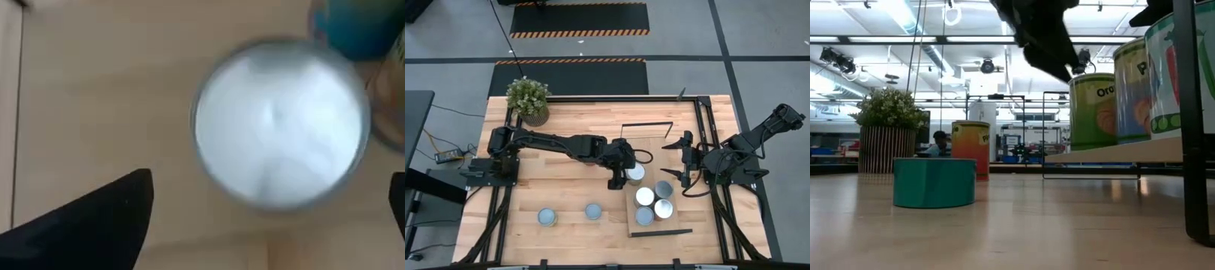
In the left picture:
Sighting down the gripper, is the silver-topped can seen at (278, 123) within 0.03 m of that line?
yes
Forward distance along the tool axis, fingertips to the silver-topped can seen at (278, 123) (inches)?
1.1
